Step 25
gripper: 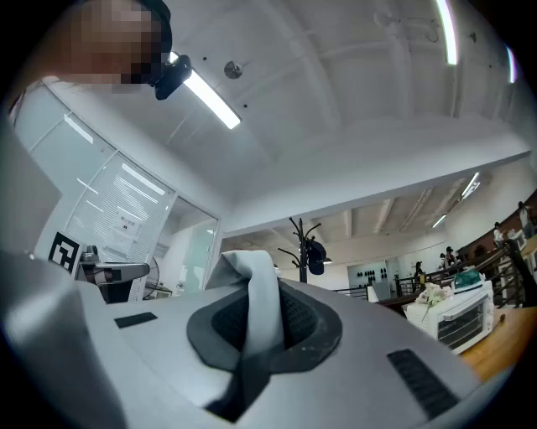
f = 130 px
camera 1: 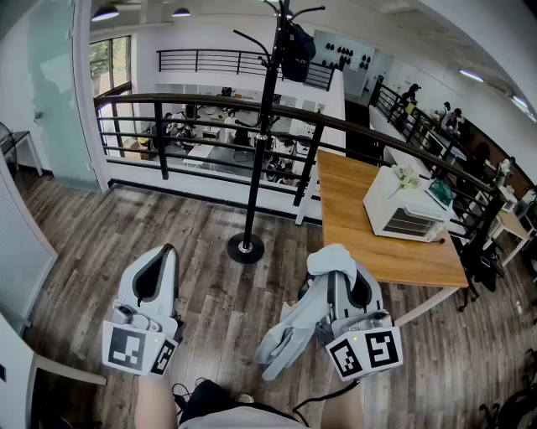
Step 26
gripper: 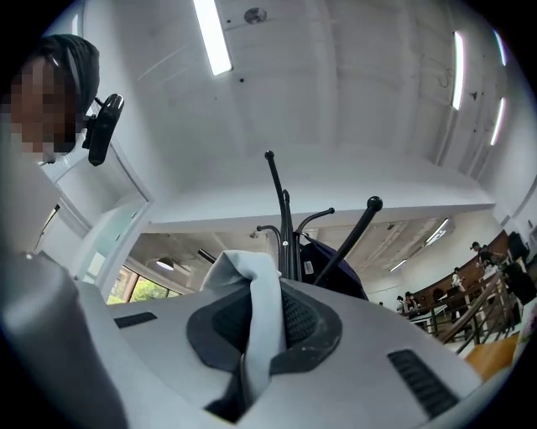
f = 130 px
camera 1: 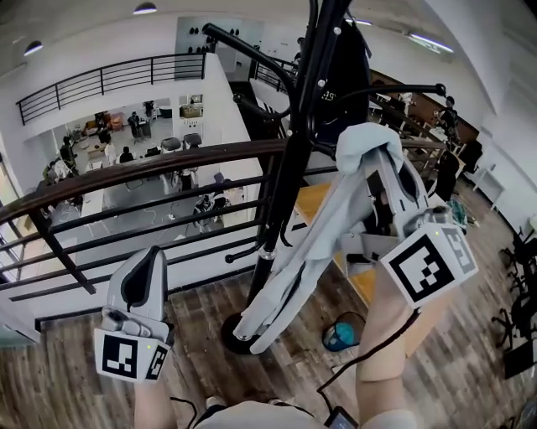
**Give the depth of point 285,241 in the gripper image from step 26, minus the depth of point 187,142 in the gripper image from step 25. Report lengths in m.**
-1.86 meters

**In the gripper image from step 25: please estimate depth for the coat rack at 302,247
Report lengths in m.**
0.95 meters

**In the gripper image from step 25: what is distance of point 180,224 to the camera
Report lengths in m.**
2.05 meters

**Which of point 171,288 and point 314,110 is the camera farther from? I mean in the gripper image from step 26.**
point 171,288

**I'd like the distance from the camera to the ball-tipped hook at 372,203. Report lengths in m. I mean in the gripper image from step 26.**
0.14 meters

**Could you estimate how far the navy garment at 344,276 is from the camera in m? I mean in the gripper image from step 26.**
0.22 meters

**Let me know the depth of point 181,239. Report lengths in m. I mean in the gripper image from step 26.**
3.71 meters

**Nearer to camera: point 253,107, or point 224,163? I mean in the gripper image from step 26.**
point 253,107

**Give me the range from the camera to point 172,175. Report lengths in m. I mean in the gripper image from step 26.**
1.69 meters

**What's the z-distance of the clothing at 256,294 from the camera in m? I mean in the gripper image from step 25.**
0.08 meters

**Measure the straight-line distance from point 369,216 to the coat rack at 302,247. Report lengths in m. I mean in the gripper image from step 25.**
4.86 meters

